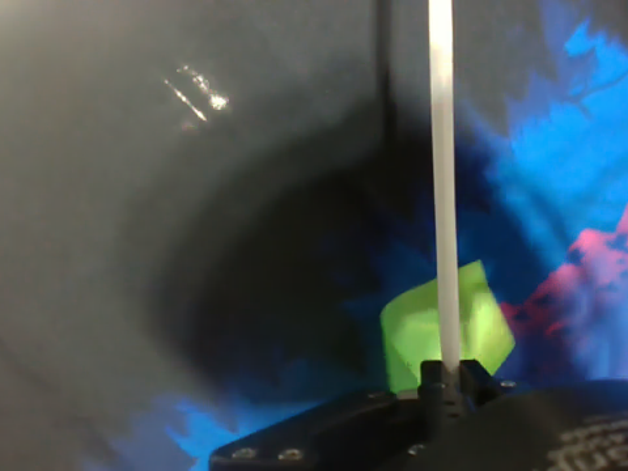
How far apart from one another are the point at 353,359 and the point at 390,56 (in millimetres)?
194

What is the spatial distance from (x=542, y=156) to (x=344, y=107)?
0.452 feet

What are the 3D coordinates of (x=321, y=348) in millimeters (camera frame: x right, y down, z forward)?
(5, 73, 384)

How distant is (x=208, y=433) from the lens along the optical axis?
0.382 metres

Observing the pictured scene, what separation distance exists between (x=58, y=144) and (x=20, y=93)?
0.032 m

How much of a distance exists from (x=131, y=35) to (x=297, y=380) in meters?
0.228

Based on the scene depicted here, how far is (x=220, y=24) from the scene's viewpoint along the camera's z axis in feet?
1.124

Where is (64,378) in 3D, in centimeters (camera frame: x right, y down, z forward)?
(-14.7, 8.5, 36.2)

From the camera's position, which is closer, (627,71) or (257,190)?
(257,190)

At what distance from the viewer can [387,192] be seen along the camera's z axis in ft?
1.225

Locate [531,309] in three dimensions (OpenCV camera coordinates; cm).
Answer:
(15.2, 5.1, 40.4)

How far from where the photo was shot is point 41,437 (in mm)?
365

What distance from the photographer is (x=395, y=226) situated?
0.378 m

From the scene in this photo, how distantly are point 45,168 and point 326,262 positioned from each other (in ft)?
0.557

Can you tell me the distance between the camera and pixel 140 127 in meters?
0.346

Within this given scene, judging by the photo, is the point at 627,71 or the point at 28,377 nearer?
the point at 28,377

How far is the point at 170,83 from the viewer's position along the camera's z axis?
1.129 feet

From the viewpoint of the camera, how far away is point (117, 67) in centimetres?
33.9

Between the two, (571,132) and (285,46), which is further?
(571,132)

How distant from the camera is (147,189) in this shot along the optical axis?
1.154ft

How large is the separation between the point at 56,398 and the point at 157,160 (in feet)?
0.505
